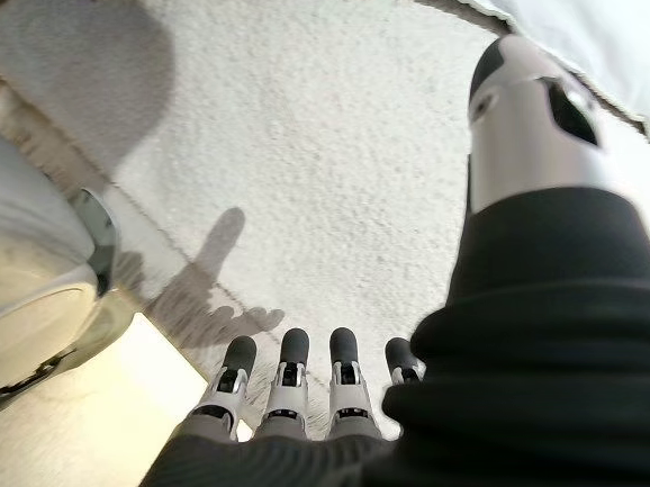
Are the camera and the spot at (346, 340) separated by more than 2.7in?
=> Yes
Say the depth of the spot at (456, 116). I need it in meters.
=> 0.211
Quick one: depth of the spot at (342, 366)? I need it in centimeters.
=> 13.9
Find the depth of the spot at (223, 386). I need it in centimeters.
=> 12.3
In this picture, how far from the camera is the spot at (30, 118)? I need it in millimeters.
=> 234
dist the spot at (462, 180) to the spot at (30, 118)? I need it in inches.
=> 11.4
